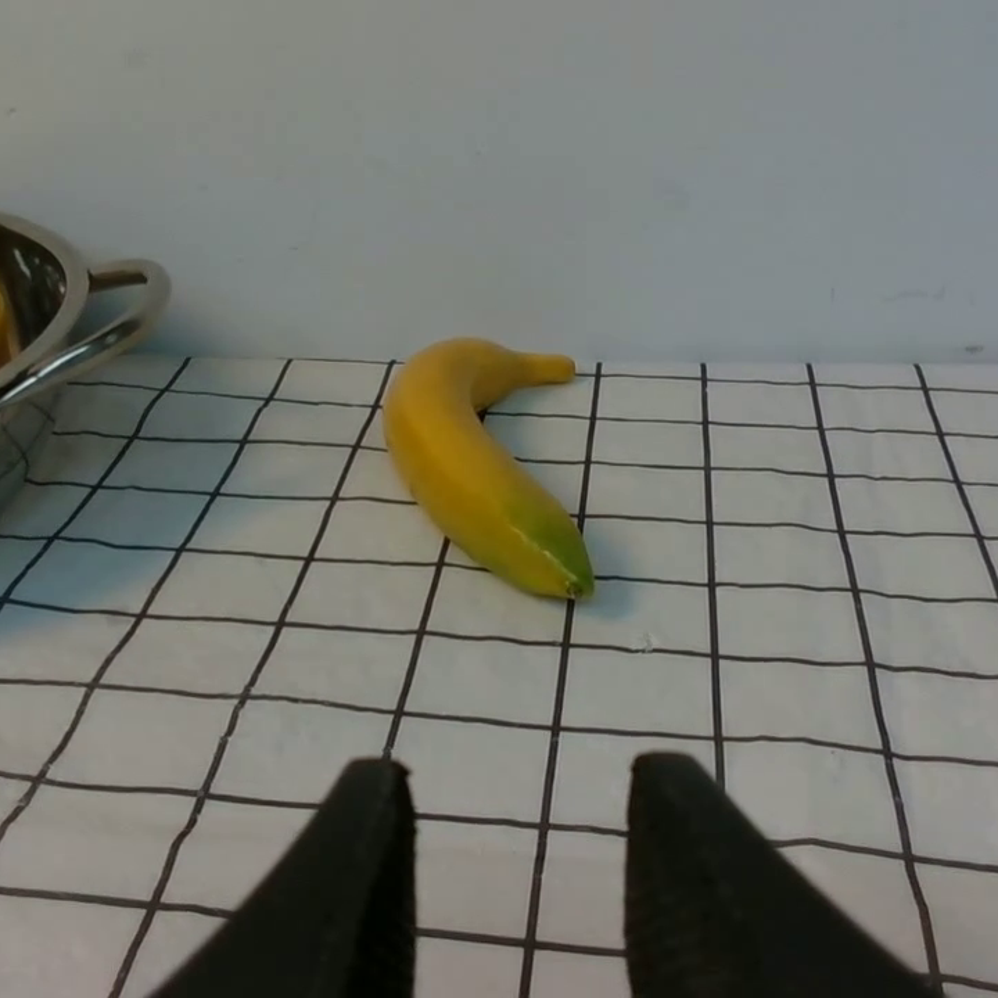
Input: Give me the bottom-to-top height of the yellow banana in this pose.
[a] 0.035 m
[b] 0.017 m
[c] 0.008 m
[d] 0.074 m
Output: [a]
